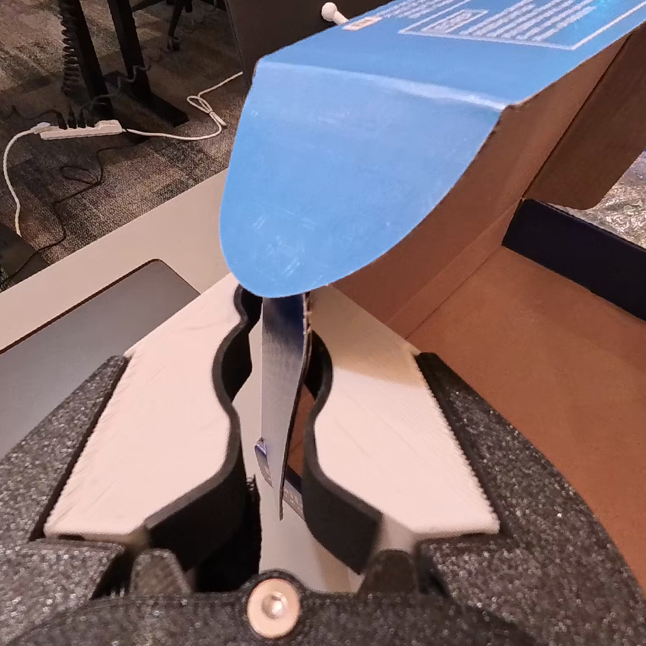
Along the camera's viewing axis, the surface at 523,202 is 17 in out.
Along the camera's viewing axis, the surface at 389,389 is 3 in out.
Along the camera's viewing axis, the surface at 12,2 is 99 in out.
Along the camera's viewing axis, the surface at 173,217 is 18 in out.
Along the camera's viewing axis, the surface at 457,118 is 3 in out.
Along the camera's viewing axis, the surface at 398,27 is 4 in out.
